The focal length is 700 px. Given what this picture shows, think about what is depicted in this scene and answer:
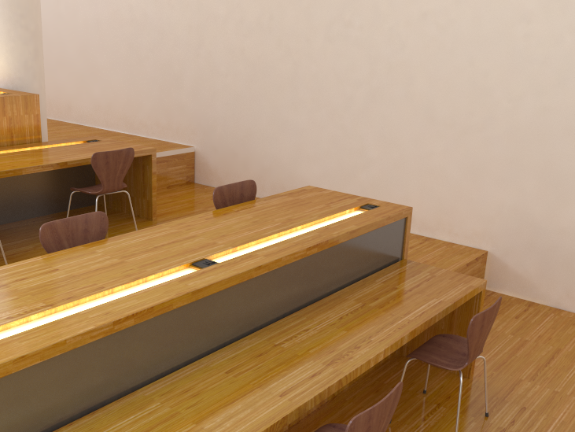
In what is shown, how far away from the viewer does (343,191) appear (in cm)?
615

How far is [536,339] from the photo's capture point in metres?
4.63

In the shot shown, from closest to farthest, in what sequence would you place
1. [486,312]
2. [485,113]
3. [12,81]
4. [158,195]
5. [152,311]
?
1. [152,311]
2. [486,312]
3. [485,113]
4. [12,81]
5. [158,195]

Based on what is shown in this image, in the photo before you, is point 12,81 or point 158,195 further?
point 158,195

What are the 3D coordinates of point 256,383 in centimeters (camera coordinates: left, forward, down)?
(12, 266, 64)

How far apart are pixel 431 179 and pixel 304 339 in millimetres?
2903

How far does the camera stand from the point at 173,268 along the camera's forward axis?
2.95m

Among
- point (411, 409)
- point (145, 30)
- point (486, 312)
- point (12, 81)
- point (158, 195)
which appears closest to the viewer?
point (486, 312)

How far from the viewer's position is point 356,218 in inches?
152

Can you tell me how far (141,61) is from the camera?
737cm

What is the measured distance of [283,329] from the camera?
124 inches

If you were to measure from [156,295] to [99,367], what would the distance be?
36 centimetres

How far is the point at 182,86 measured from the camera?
708cm

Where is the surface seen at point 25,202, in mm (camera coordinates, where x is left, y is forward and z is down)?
(2112, 5611, -107)

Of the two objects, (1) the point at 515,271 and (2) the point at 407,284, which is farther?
(1) the point at 515,271

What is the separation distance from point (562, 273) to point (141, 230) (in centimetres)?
323

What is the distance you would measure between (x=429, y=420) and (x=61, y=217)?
354 centimetres

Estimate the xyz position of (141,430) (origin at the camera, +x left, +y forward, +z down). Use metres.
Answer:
(0.49, 2.32, 0.72)

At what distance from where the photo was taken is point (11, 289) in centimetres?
263

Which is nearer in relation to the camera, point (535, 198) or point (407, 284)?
point (407, 284)

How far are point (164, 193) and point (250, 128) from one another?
1031 millimetres

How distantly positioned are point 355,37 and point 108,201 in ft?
8.27

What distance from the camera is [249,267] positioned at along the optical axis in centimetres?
301
